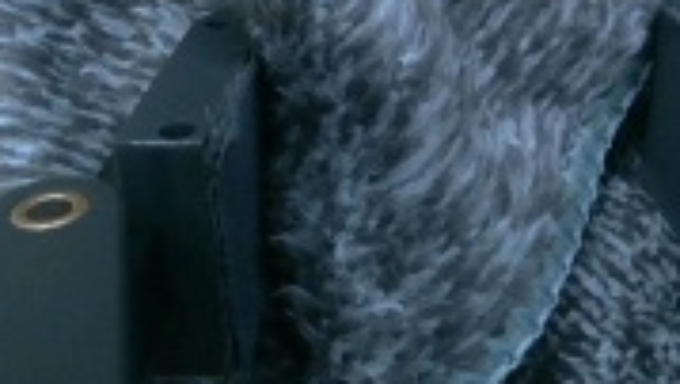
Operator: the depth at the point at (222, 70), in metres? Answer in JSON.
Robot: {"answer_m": 0.090}
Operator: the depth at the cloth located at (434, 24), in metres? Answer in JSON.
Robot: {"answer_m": 0.093}
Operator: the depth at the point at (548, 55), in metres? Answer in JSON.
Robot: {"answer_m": 0.097}
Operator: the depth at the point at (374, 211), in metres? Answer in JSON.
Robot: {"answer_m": 0.092}
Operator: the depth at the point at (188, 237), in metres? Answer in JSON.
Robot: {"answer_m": 0.079}
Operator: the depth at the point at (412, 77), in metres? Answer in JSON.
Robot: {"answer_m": 0.090}
